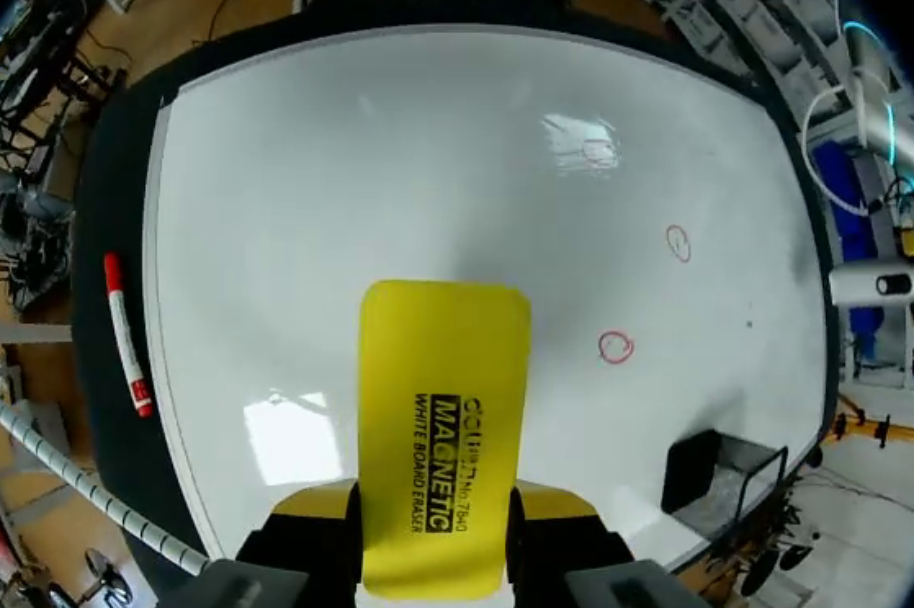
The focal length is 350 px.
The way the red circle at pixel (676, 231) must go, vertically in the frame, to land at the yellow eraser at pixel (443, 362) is down.
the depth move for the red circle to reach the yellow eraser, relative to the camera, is closer
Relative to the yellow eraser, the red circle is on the right in the image.
